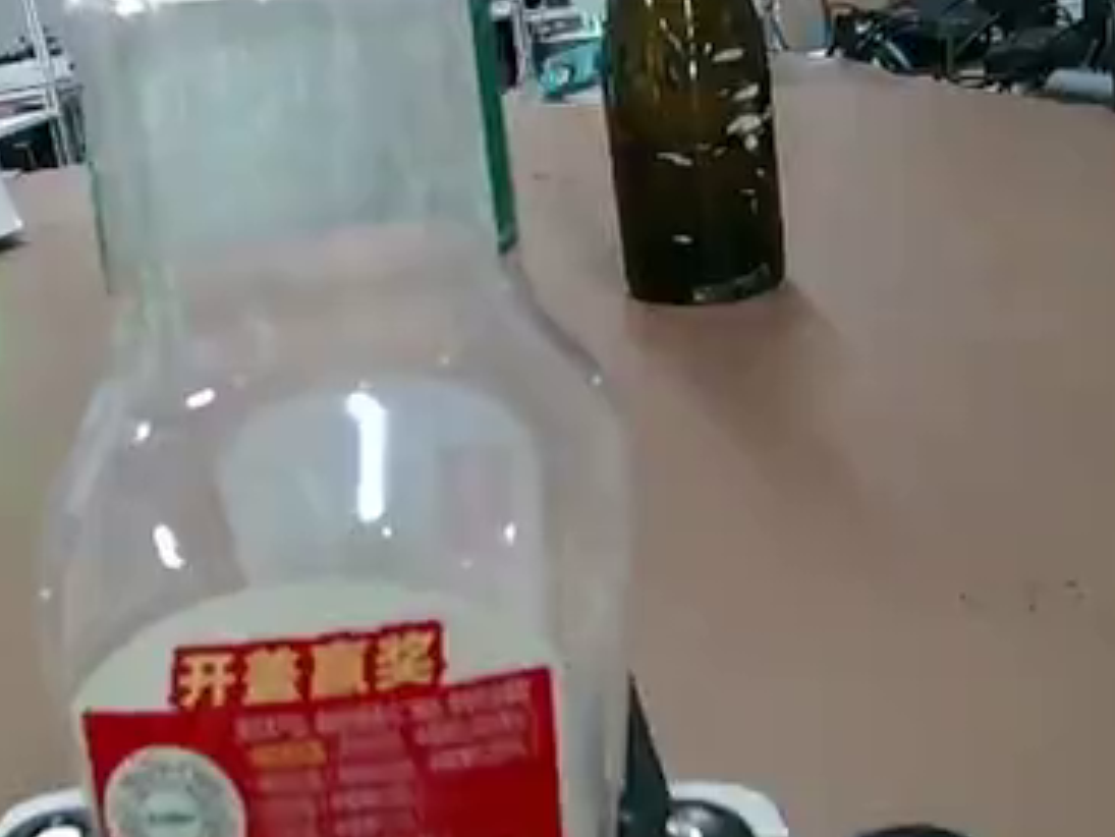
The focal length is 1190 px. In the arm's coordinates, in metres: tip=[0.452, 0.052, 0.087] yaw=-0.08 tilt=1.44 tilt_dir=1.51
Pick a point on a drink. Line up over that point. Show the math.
Drink: at (328, 471)
Spot straight below the gripper: below the picture
Error right in the picture ≈ 0.003 m
Error up in the picture ≈ -0.044 m, ignoring height (the point only appears above the landing spot because of the viewpoint)
Picture right, in the arm's axes = (cos(yaw), sin(yaw)) = (cos(-0.08), sin(-0.08)) = (0.997, -0.080)
Picture up, in the arm's axes = (-sin(yaw), cos(yaw)) = (0.080, 0.997)
Move = error right × picture right + error up × picture up = 0.003 × (0.997, -0.080) + (-0.044) × (0.080, 0.997) = (-0.001, -0.044) m
New position = tip + move = (0.452, 0.052) + (-0.001, -0.044) = (0.451, 0.008) m
Distance to move = √((-0.001)² + (-0.044)²) = 0.044 m
Lined up already (within 0.02 m)? 0.044 ≥ 0.02, so no
